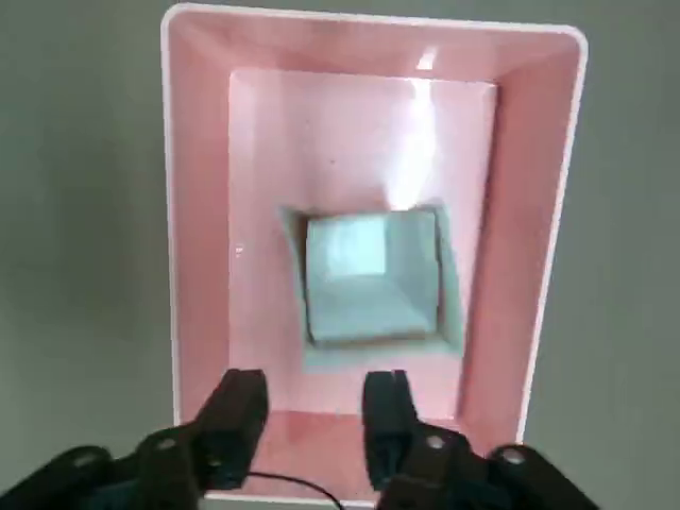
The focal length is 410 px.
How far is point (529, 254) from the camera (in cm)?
27.5
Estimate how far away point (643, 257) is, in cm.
35.4
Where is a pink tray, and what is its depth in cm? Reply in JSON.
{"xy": [332, 114], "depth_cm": 33.1}
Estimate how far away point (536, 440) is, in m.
0.392
